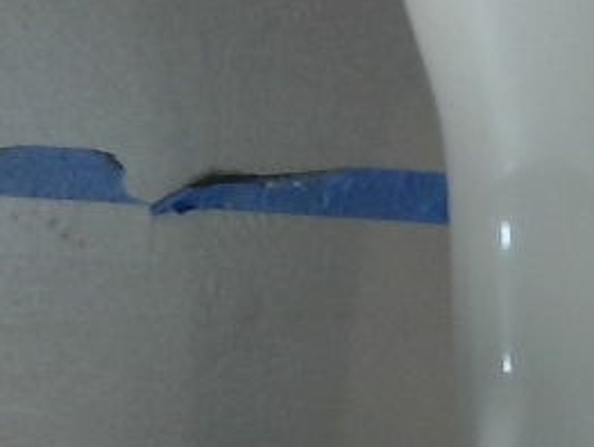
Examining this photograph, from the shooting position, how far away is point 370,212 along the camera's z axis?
0.190 metres

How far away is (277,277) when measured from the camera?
7.80 inches

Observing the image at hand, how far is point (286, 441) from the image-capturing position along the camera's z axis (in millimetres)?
212

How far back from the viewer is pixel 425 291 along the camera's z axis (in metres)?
0.195

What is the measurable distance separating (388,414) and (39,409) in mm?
68

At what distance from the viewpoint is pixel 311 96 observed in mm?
183

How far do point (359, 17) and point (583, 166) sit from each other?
2.68 inches

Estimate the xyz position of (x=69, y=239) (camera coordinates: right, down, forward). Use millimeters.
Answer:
(-41, 3, 201)

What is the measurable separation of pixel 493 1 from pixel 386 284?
88 millimetres

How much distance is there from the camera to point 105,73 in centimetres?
18.7

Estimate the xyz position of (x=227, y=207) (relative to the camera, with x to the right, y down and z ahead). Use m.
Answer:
(-0.012, -0.003, 0.194)

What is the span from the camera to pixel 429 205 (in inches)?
7.40

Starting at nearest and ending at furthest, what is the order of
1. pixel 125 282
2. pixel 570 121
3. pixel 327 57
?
pixel 570 121 → pixel 327 57 → pixel 125 282

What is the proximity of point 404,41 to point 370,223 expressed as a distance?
0.112 ft

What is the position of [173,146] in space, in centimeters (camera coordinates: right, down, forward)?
(-2.1, -1.4, 19.1)

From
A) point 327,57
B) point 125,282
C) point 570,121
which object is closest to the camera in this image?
point 570,121

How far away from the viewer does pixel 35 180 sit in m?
0.197

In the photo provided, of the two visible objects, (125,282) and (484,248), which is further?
(125,282)

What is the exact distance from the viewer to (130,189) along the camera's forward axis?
0.641 ft

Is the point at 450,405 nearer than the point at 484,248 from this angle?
No

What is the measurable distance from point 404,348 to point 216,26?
6.9 cm

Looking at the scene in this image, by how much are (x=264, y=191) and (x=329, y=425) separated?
5.0 centimetres
